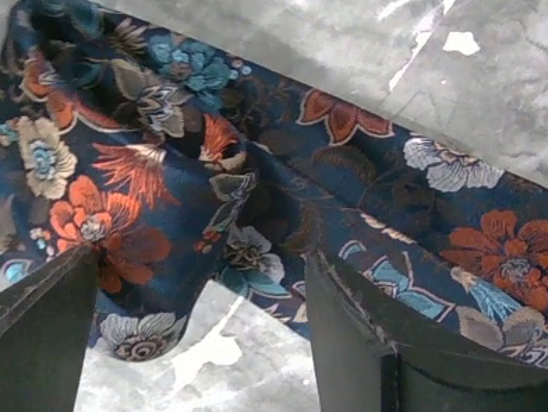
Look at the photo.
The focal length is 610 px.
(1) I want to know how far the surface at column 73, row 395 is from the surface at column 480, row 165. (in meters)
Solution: 0.12 m
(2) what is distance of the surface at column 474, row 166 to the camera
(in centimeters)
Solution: 17 cm
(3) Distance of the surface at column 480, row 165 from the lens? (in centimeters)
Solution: 17 cm
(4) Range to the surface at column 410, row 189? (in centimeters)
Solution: 17 cm
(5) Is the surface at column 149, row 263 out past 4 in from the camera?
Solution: Yes
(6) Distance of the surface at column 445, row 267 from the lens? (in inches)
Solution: 7 in
